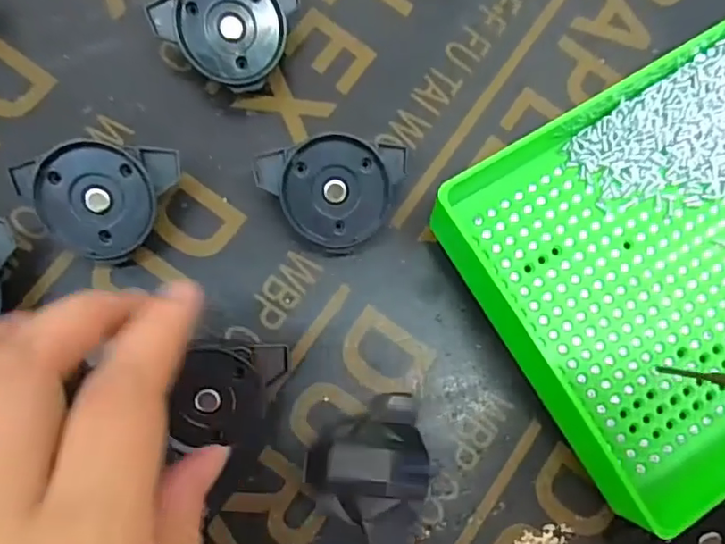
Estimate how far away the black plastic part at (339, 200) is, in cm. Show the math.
Opposite edges: (254, 175), (405, 175)
Real span ≈ 6.2 cm
Span in pixels = 405 - 254 = 151 px
Focal length ≈ 560 px
Depth = focal length · real span / span in pixels = 560 · 6.2 / 151 = 23.0 cm
